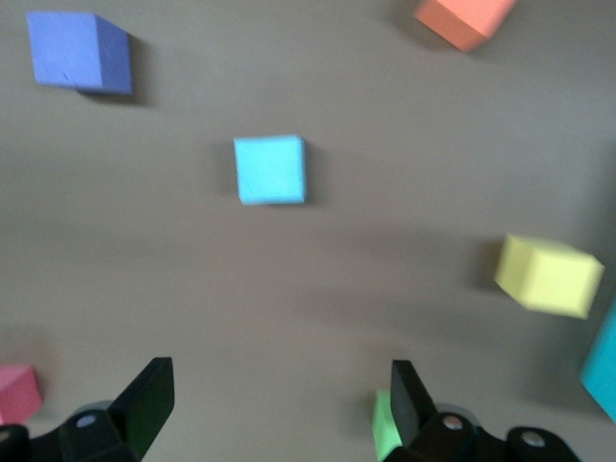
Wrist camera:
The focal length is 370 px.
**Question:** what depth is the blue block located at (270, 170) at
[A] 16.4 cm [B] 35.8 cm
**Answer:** B

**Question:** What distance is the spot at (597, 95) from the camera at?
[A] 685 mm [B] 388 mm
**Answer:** B

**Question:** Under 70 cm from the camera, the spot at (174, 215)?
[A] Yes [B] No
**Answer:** A

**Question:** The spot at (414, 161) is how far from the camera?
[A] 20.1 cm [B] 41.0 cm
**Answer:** B

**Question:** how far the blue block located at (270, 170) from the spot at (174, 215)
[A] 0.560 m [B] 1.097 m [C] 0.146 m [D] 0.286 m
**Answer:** C

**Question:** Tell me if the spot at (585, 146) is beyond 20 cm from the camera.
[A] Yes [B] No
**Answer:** A

